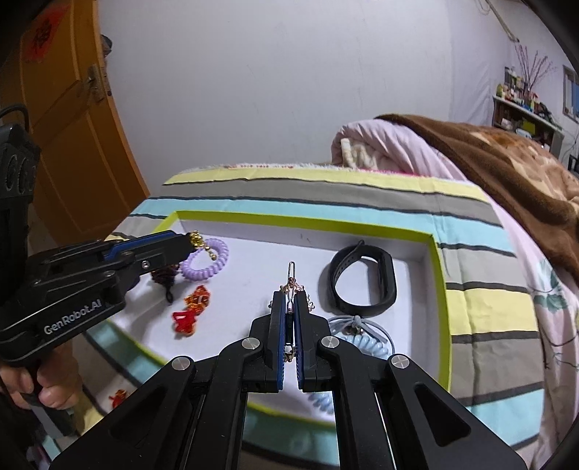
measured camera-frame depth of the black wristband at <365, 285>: 17.4 centimetres.
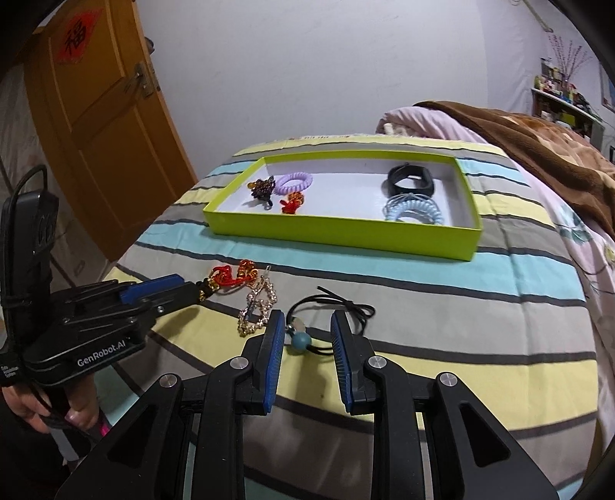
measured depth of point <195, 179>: 100.1 centimetres.
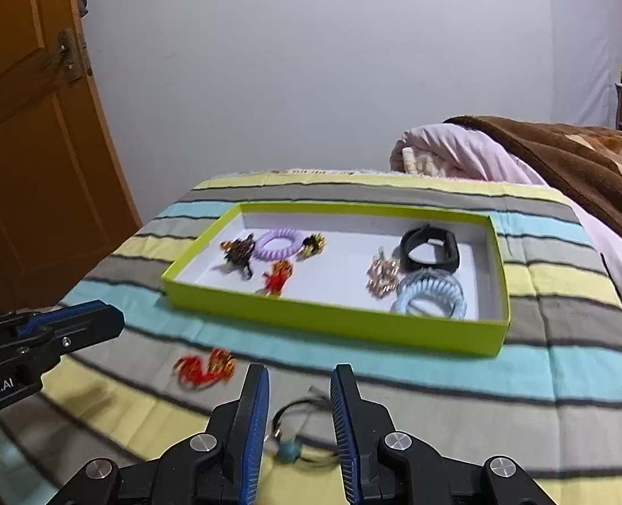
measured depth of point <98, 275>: 36.9 centimetres.
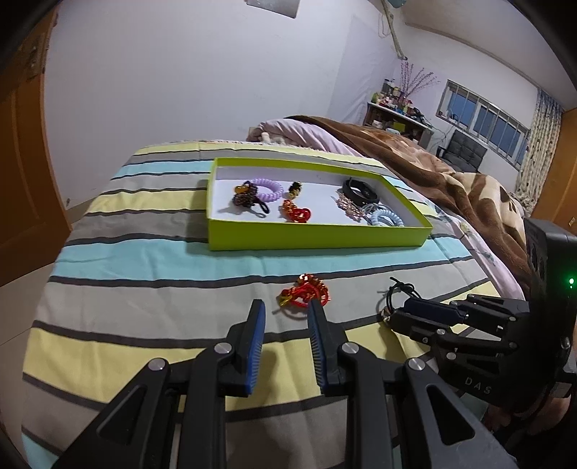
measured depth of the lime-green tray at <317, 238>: 21.1 centimetres.
